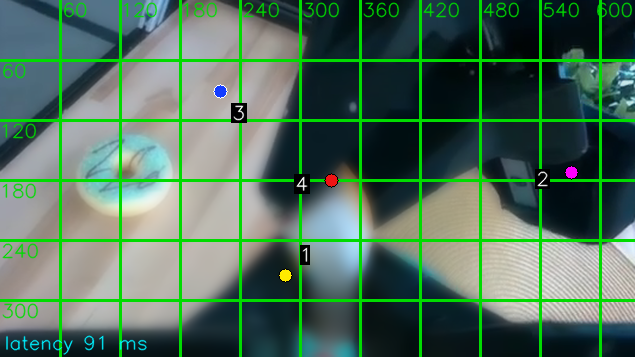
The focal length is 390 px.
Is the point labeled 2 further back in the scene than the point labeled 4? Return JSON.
{"estimate": true}

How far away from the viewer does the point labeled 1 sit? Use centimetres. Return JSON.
{"estimate_cm": 7.5}

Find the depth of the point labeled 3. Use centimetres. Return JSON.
{"estimate_cm": 45.5}

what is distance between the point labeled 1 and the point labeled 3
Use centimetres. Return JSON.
{"estimate_cm": 41.3}

